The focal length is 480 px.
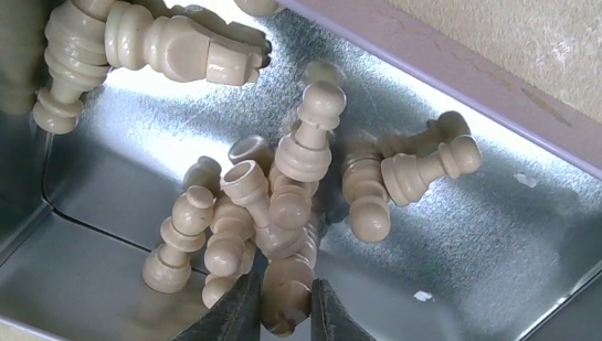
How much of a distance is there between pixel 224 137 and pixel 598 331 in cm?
14.1

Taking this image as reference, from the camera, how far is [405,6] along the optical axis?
5.16 inches

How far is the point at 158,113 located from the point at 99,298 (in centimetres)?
6.3

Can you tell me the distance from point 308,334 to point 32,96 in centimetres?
12.2

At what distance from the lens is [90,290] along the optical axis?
153 millimetres

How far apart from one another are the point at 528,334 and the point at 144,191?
15.7 centimetres

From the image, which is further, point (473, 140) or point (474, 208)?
point (474, 208)

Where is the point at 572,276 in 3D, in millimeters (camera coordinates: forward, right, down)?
(168, 99, 39)

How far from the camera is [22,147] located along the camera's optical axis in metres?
0.140

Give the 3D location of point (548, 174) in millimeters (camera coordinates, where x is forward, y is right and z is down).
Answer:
(149, 78, 2)

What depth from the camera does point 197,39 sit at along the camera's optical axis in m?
0.123

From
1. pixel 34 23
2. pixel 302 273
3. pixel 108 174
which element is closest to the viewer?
pixel 34 23

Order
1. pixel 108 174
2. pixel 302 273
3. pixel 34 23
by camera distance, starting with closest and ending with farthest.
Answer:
pixel 34 23 → pixel 302 273 → pixel 108 174

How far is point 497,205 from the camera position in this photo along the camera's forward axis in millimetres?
157

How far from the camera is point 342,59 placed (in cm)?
13.7

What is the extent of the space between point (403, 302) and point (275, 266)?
2.54 inches

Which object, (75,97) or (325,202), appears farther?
(325,202)

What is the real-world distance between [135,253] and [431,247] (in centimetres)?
10.8

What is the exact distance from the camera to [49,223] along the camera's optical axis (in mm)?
167

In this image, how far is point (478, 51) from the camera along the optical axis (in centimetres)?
13.5

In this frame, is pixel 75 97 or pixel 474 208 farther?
pixel 474 208

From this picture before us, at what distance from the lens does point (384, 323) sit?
0.188 metres

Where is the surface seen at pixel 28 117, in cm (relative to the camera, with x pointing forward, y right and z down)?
(13.7, -7.7, -1.5)
